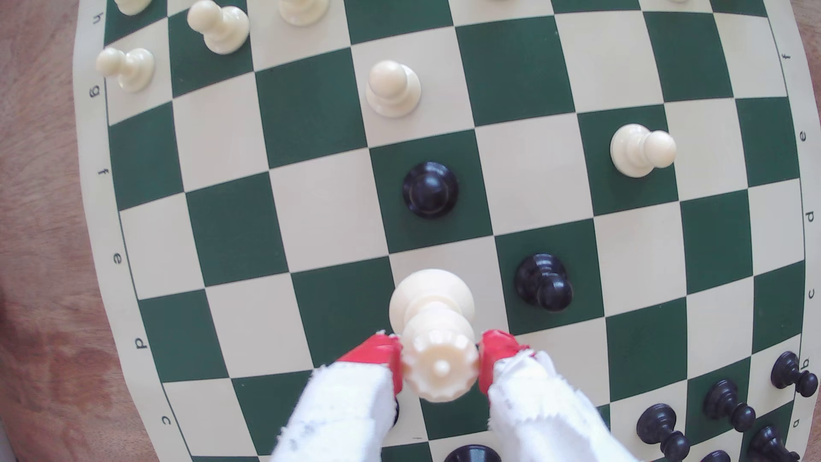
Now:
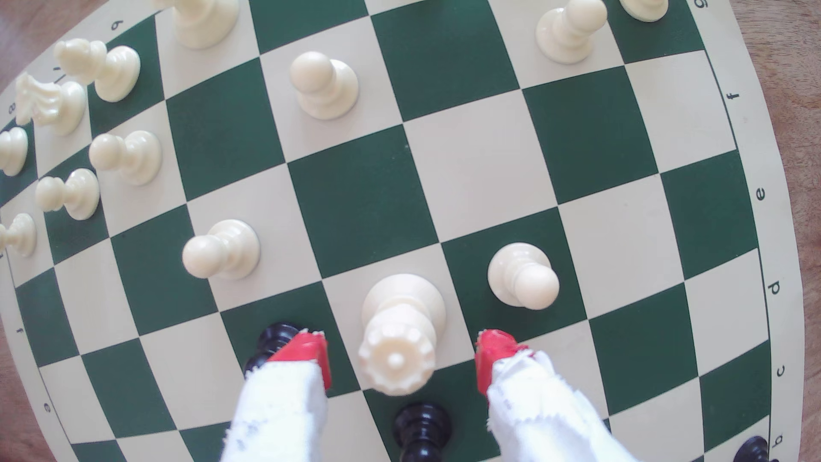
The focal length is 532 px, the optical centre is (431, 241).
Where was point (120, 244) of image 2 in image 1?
[265, 78]
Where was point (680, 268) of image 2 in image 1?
[745, 174]
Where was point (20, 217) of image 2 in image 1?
[137, 51]
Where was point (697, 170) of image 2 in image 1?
[759, 102]
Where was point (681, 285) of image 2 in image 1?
[745, 188]
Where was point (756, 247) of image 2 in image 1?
[798, 174]
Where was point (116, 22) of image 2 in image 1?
out of view
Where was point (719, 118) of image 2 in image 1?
[775, 69]
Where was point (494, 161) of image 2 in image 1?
[620, 58]
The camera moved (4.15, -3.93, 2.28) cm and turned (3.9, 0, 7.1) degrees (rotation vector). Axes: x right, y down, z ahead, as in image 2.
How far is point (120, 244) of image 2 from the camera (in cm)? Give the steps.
In image 1: (265, 78)
Lens distortion: too large to triangulate
Estimated depth ≈ 15.1 cm
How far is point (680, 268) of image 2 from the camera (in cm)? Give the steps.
In image 1: (745, 174)
Lens distortion: too large to triangulate
Estimated depth ≈ 15.3 cm
